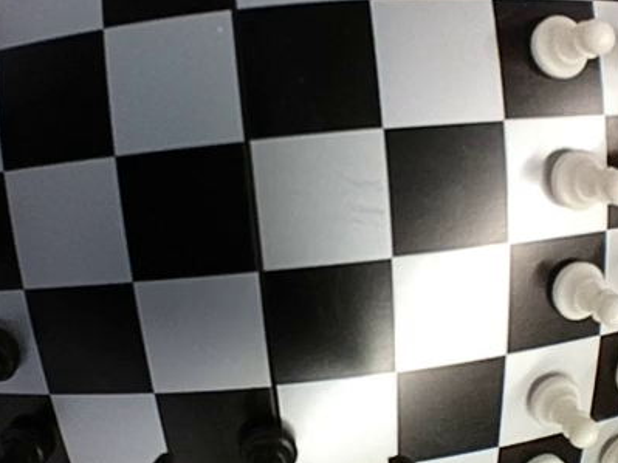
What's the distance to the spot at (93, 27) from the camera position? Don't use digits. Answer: one hundred twelve millimetres
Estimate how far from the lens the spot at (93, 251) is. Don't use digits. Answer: one hundred twenty-three millimetres
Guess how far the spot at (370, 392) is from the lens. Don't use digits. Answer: one hundred thirty-five millimetres
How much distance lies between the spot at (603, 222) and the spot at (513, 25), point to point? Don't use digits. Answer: fifty-nine millimetres
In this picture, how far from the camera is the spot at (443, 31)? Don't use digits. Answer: one hundred eighteen millimetres
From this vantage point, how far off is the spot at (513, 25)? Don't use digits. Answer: one hundred eighteen millimetres
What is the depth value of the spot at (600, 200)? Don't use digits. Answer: one hundred twelve millimetres
